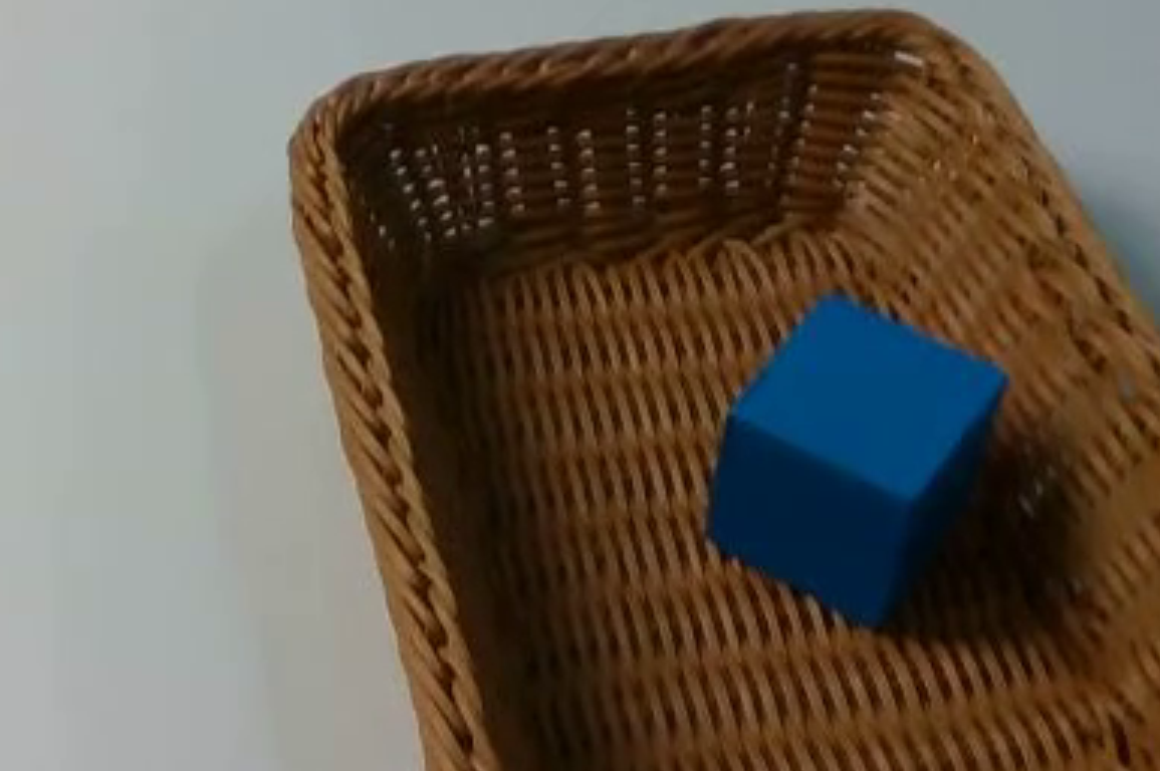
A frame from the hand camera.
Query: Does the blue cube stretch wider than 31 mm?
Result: Yep
